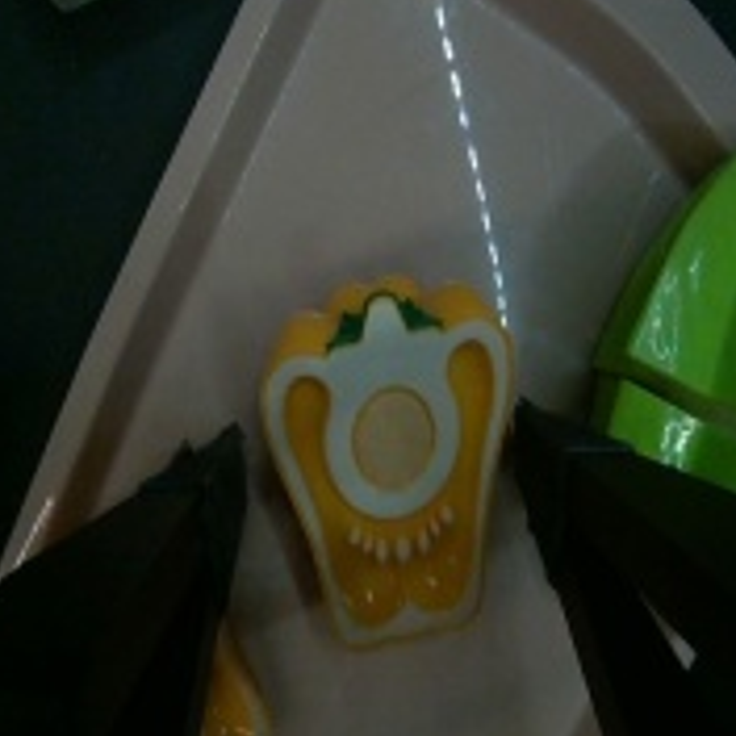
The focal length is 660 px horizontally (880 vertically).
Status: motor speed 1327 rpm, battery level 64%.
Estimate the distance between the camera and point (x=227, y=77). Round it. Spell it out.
fourteen centimetres
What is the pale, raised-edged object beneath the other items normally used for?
It is normally used for holding or carrying items.
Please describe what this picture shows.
A dark two-fingered gripper is positioned around a yellow-orange toy bell pepper half on a pale tray, with a shiny green object at the right and part of another yellow-orange piece at the lower left.
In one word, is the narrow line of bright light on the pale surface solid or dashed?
Dashed
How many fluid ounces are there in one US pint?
There are 16 US fluid ounces in one US pint.
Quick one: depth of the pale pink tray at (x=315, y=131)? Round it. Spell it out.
fifteen centimetres
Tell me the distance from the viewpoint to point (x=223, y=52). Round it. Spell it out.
fourteen centimetres
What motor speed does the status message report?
1327 rpm
